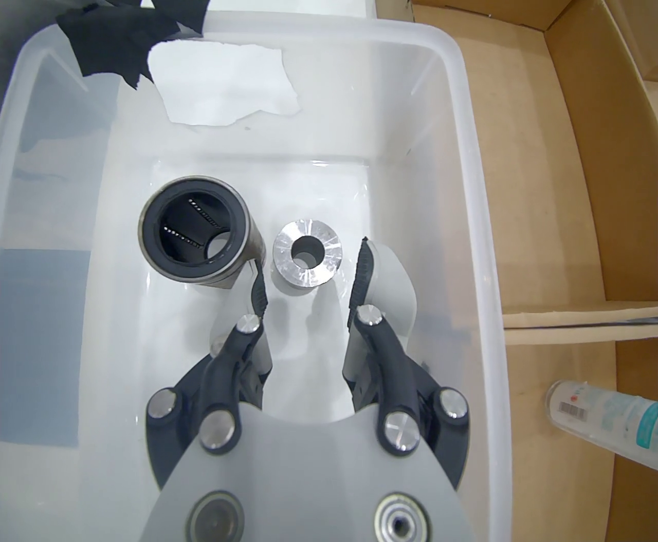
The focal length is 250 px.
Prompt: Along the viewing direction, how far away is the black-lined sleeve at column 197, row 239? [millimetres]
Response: Depth: 158 millimetres.

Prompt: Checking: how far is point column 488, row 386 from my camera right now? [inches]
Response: 3.5 inches from the camera.

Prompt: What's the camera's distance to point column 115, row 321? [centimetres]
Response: Its depth is about 16.7 centimetres.

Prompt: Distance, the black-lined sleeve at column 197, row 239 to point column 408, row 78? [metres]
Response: I get 0.156 metres.

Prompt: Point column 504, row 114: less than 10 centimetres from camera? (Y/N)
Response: N

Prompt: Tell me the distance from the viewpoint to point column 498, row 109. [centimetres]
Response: Somewhere near 22.2 centimetres.

